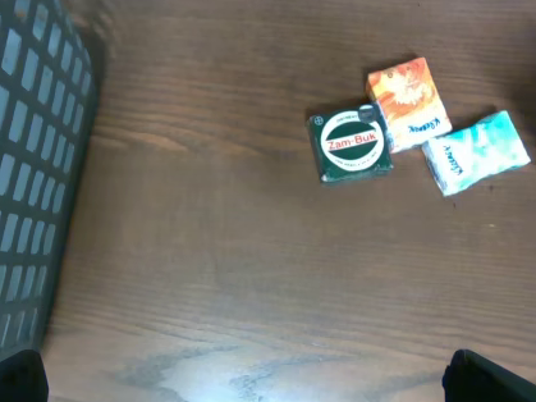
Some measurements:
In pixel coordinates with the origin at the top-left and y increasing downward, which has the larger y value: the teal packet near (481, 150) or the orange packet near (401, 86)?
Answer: the teal packet
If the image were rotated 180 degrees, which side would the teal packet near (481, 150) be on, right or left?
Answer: left
